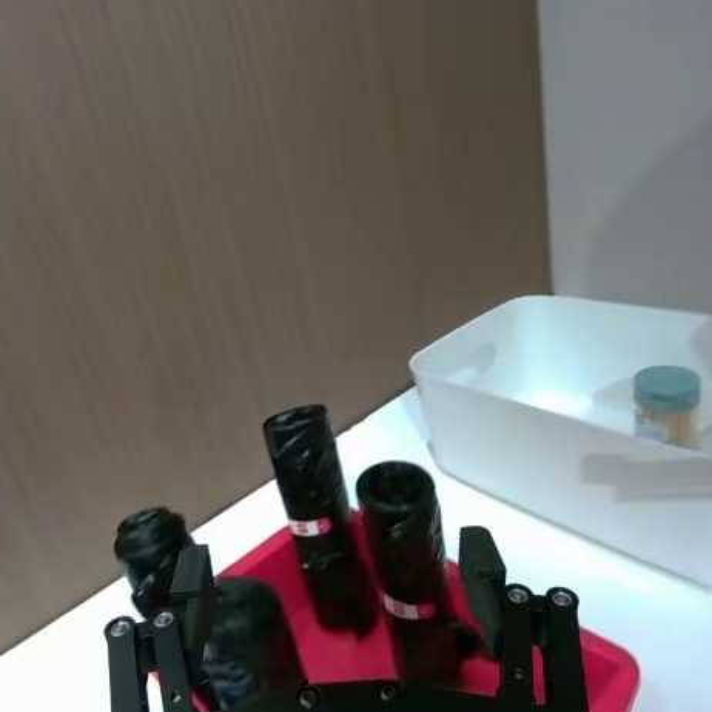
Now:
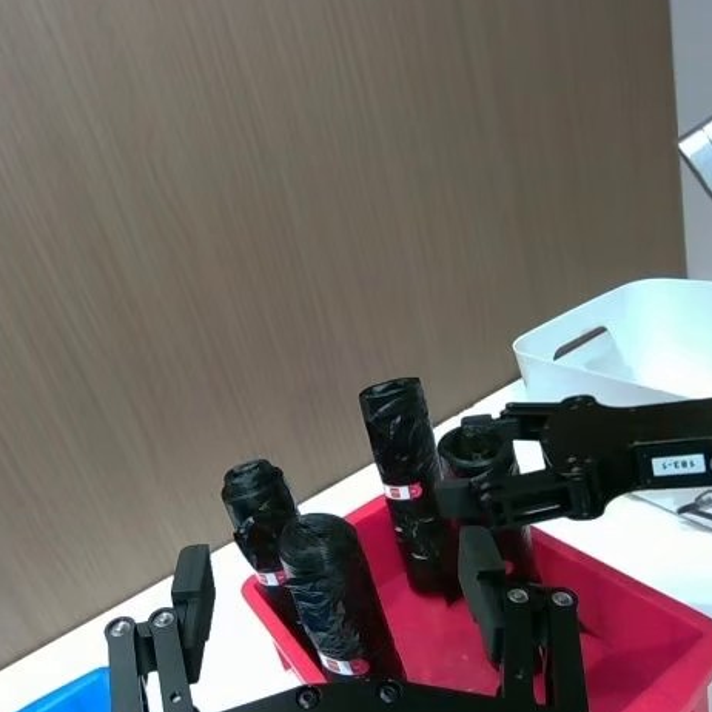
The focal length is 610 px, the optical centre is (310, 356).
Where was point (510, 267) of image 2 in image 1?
[399, 280]
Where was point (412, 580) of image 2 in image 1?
[320, 616]
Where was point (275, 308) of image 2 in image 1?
[162, 323]
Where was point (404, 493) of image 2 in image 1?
[312, 529]
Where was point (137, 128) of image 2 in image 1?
[2, 115]
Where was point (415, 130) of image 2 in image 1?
[311, 137]
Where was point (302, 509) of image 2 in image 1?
[191, 537]
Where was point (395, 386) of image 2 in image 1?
[300, 415]
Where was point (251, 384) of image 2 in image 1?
[136, 406]
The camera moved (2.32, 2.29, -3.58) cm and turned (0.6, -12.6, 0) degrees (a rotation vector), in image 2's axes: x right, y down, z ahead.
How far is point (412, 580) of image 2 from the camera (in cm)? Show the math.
Match in image 1: (320, 616)
Lens distortion: small
Corrected for the turn = (320, 616) rotated by (-0.6, 12.6, 0) degrees = (457, 631)
Disparity in y = 631 - 580 = 51 px
Pixels from centre = 631 - 356 = 275 px
Depth = (focal length × move down - pixels from centre × move ahead) / disparity = (610 × 2.29 - 275 × (-3.58)) / 51 = (1396.9 - (-984.5)) / 51 = 2381.4 / 51 = 46.7 cm
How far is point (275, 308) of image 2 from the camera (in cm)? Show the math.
Match in image 1: (162, 323)
Lens distortion: small
Corrected for the turn = (162, 323) rotated by (-0.6, 12.6, 0) degrees = (299, 330)
Disparity in x = 299 - 275 = 24 px
Pixels from centre = 299 - 310 = -11 px
Depth = (focal length × move right - pixels from centre × move ahead) / disparity = (610 × 2.32 - (-11) × (-3.58)) / 24 = (1415.2 - 39.38) / 24 = 1375.82 / 24 = 57.3 cm
